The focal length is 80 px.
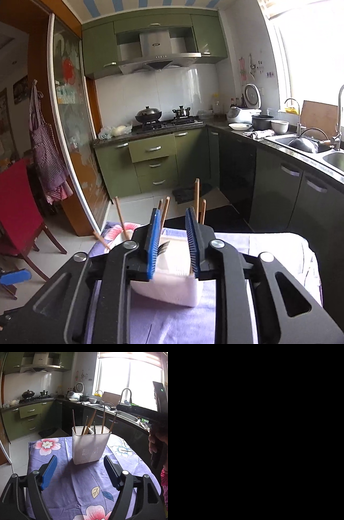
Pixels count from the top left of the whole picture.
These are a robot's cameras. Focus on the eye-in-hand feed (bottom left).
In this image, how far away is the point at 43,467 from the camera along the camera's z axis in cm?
8.7

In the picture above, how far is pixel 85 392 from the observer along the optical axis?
1682mm

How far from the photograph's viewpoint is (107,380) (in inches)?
53.41

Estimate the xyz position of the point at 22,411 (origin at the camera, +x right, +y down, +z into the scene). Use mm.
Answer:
(-1130, -463, 1084)

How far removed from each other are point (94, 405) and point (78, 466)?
1145mm

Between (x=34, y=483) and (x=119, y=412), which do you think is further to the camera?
(x=119, y=412)

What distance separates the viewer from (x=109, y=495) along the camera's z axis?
224 mm

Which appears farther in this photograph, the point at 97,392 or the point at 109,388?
the point at 97,392

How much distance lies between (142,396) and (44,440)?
1.61m

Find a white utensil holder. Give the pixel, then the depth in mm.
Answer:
[89, 445], 288 mm

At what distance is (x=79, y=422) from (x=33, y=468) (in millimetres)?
1147

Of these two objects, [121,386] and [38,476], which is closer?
[38,476]

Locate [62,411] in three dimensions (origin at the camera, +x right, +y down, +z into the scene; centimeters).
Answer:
(-46.5, -51.8, 160.5)

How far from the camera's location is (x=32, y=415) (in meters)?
1.30

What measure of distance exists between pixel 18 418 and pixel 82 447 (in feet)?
5.25

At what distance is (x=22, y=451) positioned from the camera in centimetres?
116.3

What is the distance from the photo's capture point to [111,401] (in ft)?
4.33

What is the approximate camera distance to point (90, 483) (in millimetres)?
264
